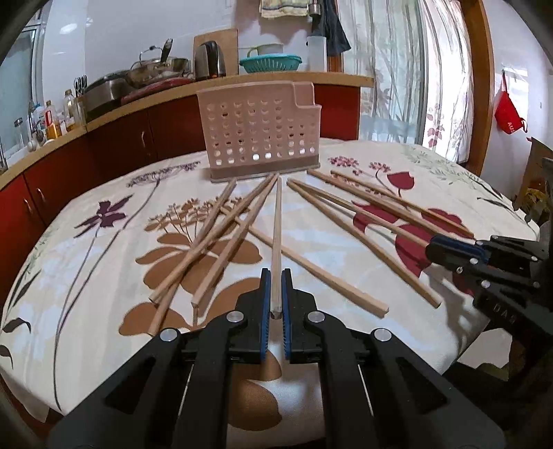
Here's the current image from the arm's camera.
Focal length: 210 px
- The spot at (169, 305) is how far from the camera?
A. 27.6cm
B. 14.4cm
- B
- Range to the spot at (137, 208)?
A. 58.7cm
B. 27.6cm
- B
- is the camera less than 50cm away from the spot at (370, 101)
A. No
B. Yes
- A
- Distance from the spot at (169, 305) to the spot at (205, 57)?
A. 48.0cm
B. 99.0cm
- B
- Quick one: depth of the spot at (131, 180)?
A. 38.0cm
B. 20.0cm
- A
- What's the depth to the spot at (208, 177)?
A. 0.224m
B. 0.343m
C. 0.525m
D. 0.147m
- B
